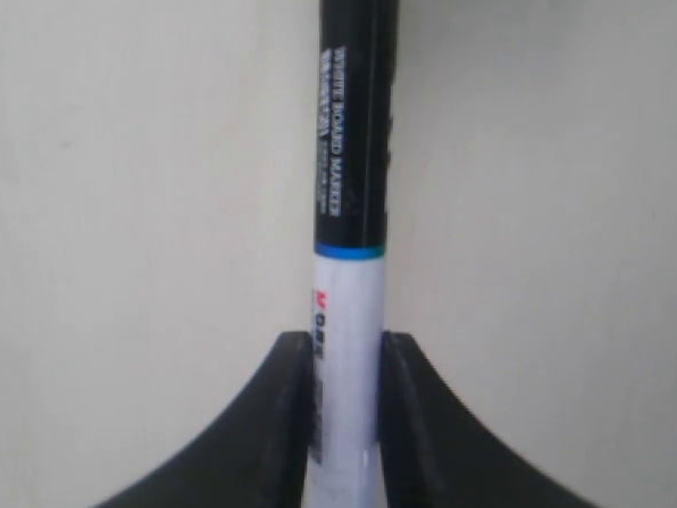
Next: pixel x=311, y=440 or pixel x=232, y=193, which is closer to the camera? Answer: Pixel x=311, y=440.
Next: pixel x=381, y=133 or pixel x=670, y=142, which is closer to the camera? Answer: Pixel x=381, y=133.
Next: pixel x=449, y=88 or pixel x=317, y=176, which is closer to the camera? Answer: Pixel x=317, y=176.
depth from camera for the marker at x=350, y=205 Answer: Around 9.5 cm.
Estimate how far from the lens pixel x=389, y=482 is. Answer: Around 10.2 cm.
